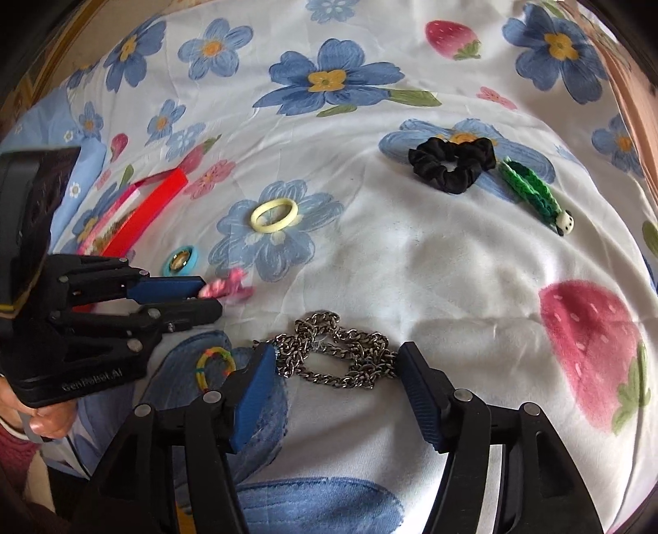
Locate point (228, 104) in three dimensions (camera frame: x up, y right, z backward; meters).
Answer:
(0.384, -0.227, -0.414)

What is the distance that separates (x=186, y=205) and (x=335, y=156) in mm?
181

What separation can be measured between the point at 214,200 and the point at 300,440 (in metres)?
0.239

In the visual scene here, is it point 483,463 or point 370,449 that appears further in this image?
point 370,449

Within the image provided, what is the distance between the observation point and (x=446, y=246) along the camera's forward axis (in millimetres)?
146

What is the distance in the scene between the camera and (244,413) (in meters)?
0.073

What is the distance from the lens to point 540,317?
0.102 metres

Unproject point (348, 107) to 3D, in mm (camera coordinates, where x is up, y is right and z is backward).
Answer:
(253, 21, -306)

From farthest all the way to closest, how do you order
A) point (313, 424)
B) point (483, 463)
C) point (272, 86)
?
point (272, 86)
point (313, 424)
point (483, 463)

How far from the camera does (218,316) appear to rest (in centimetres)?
14.6

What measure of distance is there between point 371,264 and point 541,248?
0.122m

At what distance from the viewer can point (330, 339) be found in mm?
126

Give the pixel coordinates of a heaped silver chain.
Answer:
(334,355)

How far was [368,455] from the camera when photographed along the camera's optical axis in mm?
84

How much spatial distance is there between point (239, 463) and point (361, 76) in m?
0.538

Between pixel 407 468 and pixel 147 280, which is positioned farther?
pixel 147 280

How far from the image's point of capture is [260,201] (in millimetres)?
213

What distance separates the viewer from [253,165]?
255 mm
